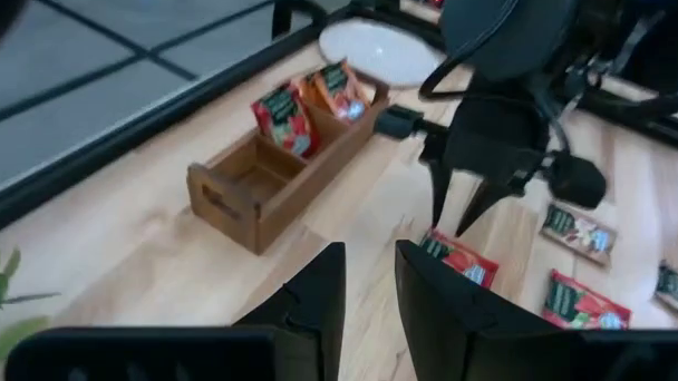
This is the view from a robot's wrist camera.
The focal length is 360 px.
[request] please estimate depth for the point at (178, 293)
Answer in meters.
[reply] The point at (178, 293) sits about 0.281 meters away.
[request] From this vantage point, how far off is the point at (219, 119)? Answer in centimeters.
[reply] Estimated at 42.9 centimeters.
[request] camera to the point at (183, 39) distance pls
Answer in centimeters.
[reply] About 218.2 centimeters.
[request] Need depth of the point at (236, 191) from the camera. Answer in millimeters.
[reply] Depth: 277 millimeters.
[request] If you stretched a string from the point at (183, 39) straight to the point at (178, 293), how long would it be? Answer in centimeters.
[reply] I'd say 229.3 centimeters.
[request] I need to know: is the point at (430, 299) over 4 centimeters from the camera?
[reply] yes
